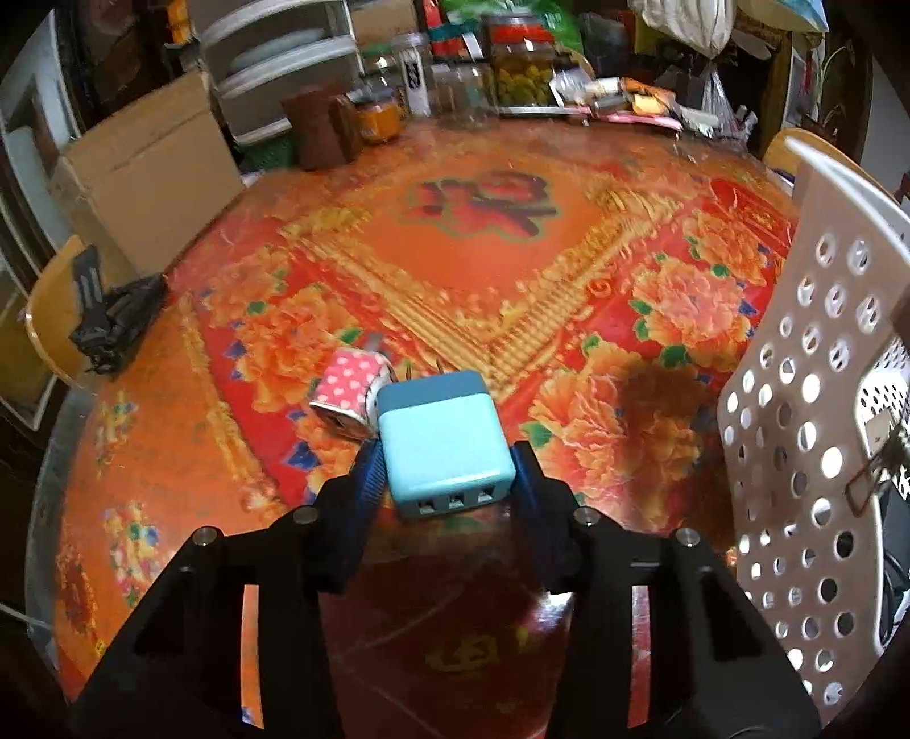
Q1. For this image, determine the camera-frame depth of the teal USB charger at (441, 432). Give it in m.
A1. 0.108 m.

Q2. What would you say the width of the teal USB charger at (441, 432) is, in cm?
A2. 3.8 cm.

